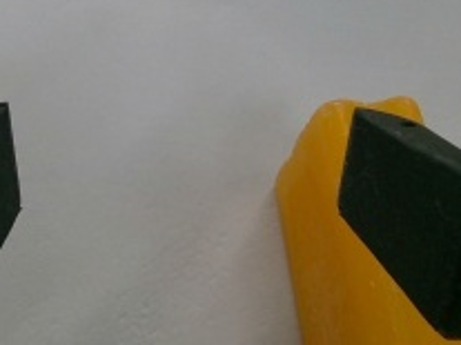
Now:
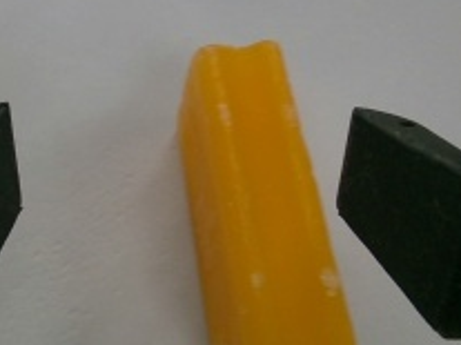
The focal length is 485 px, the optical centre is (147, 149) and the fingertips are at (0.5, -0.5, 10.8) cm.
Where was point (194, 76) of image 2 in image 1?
[315, 130]
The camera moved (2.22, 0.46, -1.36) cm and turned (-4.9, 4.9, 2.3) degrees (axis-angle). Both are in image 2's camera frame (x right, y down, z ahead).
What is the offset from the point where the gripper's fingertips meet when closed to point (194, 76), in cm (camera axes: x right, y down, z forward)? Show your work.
In image 1: (315, 130)
Lens distortion: small
With the camera's turn undone = (315, 130) rotated by (4.9, -4.9, -2.3) degrees = (269, 83)
Disparity in x = 269 − 194 = 75 px
Pixels from centre = 269 − 147 = 122 px
Depth = (focal length × move right − pixels from centre × move ahead) / disparity = (485 × 2.22 − 122 × (-1.36)) / 75 = (1076.7 − (-165.92)) / 75 = 1242.62 / 75 = 16.6 cm
Right of the camera = (x − centre x) × depth / focal length = (194 − 147) × 16.6 / 485 = 1.6 cm
Down from the camera = (y − centre y) × depth / focal length = (76 − 149) × 16.6 / 485 = -2.5 cm
Offset = (right, down, depth) − fingertips = (1.6, -2.5, 16.6) − (0.5, -0.5, 10.8) = (1.1, -2.0, 5.8) cm
If I closed now, would that point be between the fingertips? no
